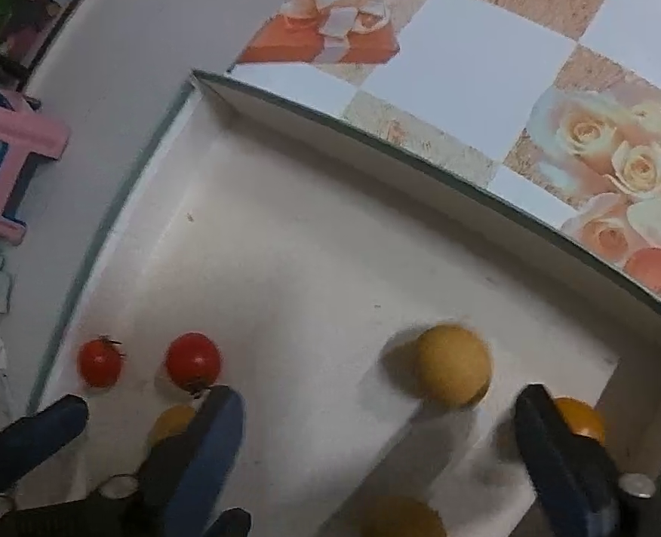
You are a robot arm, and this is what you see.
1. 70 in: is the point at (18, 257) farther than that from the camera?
no
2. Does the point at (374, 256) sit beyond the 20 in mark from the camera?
no
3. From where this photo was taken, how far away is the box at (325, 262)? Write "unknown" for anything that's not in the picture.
roughly 6.7 in
